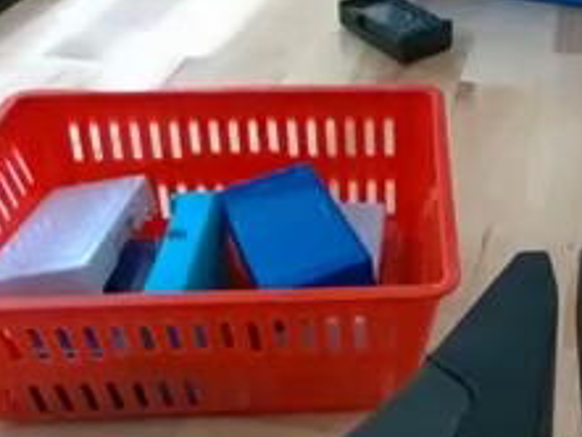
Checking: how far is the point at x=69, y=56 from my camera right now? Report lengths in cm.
47.6 centimetres

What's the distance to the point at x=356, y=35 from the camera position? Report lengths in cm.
47.3 centimetres

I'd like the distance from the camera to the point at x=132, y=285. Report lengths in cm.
29.2 centimetres

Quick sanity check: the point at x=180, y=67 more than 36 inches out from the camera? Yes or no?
No

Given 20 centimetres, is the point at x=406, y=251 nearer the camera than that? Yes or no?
No

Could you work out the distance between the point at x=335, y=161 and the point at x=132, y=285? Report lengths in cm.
8.1 centimetres

